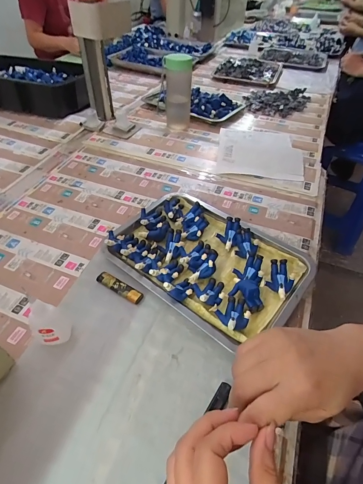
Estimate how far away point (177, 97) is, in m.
0.768
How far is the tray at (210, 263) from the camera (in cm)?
47.5
